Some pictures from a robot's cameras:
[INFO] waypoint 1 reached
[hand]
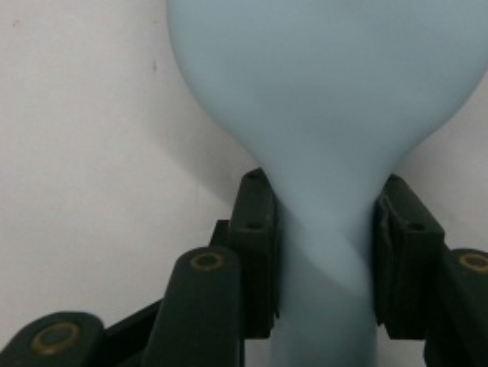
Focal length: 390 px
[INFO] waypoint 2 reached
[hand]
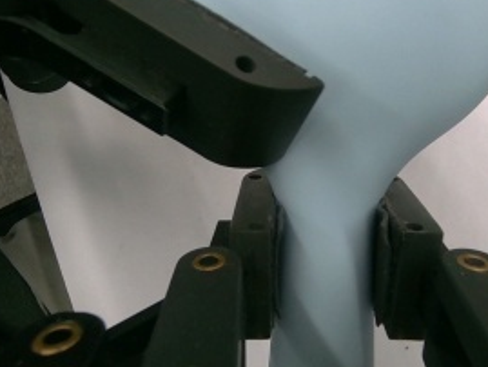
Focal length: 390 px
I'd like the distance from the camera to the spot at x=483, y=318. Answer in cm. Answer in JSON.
{"estimate_cm": 5.4}
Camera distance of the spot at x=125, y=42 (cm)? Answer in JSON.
{"estimate_cm": 6.3}
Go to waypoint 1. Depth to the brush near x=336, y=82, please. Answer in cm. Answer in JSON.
{"estimate_cm": 7.3}
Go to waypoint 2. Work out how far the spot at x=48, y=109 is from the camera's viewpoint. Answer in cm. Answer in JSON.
{"estimate_cm": 24.2}
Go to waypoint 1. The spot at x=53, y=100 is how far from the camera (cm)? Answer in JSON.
{"estimate_cm": 12.3}
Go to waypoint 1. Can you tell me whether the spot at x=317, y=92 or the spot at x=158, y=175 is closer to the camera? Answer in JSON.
{"estimate": "spot at x=317, y=92"}
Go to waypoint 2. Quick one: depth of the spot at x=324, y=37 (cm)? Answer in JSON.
{"estimate_cm": 6.5}
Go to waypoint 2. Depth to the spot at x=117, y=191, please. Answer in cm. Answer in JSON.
{"estimate_cm": 21.3}
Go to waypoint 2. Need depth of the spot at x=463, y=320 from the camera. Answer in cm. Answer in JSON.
{"estimate_cm": 5.7}
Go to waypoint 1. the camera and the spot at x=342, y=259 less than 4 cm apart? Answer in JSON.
{"estimate": false}
